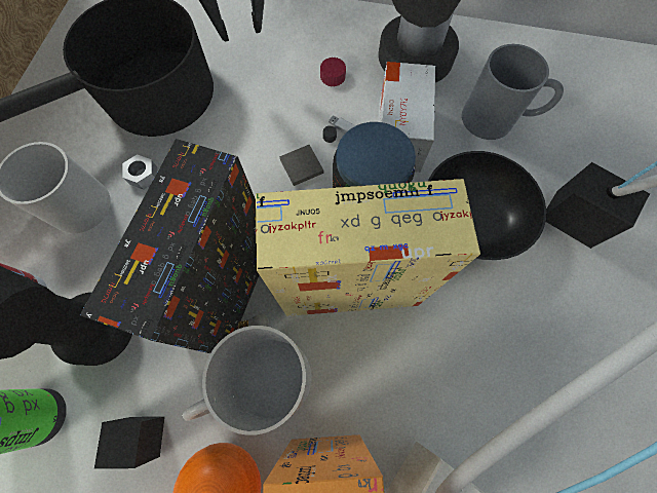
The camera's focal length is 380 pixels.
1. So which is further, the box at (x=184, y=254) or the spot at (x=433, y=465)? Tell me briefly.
The spot at (x=433, y=465), I'd say.
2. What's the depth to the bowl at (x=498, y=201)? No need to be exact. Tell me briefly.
Looks like 511 millimeters.
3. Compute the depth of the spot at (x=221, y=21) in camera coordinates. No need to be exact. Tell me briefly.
Maybe 466 millimeters.
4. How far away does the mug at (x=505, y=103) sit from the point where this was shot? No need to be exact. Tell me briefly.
Approximately 482 millimeters.
